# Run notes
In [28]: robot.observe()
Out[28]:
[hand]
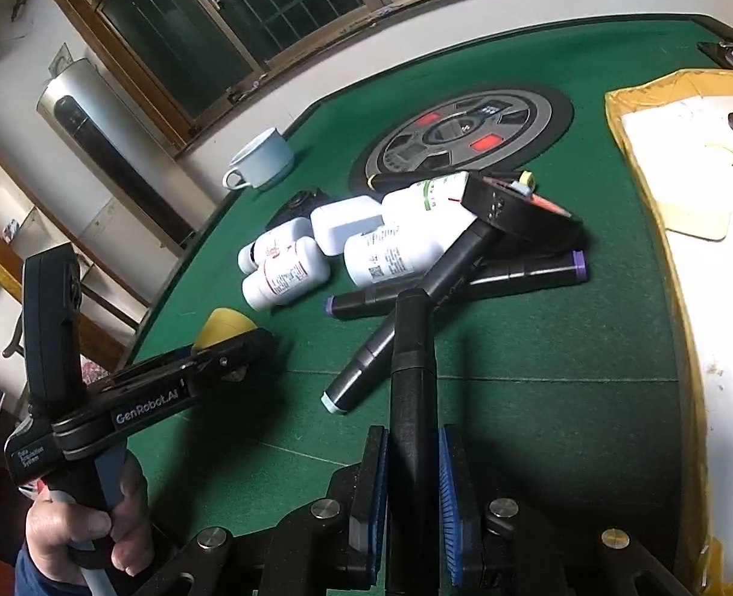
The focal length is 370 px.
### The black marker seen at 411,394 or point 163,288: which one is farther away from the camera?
I'd go with point 163,288.

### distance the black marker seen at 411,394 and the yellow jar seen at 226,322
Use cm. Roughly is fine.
Around 14 centimetres.

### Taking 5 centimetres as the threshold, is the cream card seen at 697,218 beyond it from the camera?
yes

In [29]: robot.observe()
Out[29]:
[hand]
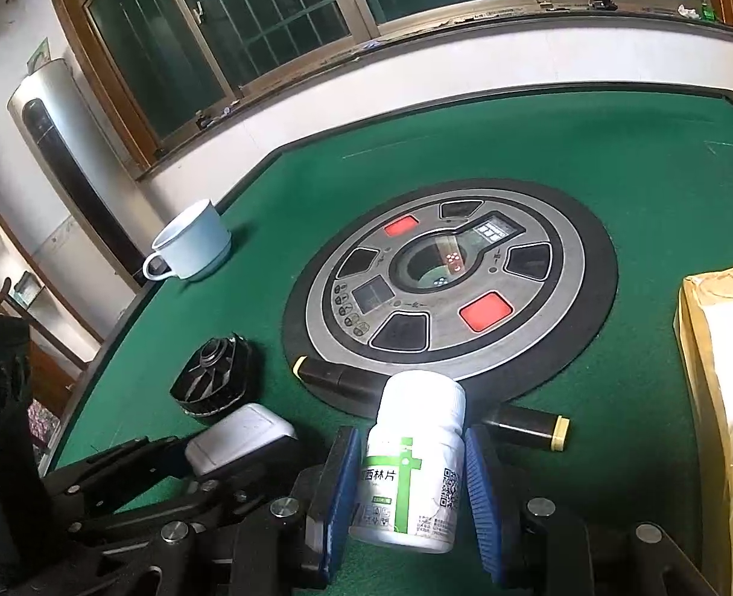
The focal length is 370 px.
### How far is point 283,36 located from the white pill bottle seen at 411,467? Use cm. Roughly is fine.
They're about 168 centimetres apart.

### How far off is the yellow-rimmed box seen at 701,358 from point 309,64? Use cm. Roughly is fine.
approx 155 centimetres

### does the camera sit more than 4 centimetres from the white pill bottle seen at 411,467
yes

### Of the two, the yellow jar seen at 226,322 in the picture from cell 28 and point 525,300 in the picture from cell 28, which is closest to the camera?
Point 525,300 in the picture from cell 28 is nearer the lens.

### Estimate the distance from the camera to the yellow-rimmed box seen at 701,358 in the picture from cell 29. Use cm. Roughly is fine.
Close to 9 centimetres.

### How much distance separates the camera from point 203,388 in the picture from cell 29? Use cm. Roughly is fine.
22 centimetres.

